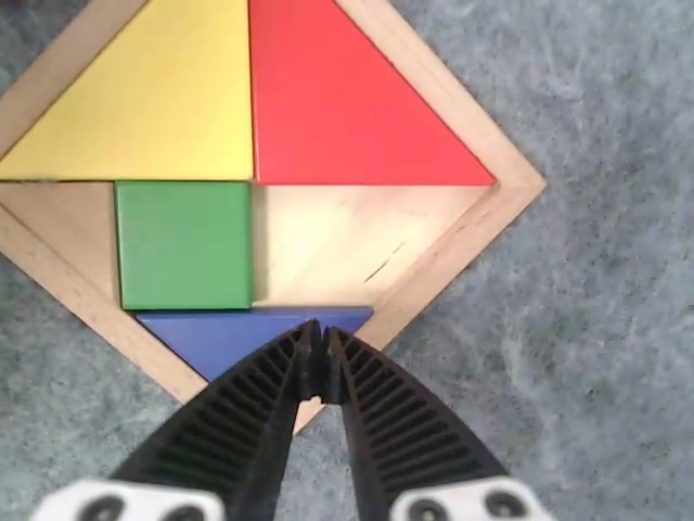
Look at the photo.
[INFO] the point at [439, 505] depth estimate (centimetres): 7.5
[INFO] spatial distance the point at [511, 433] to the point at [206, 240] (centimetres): 11.7
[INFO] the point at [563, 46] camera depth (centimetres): 14.7
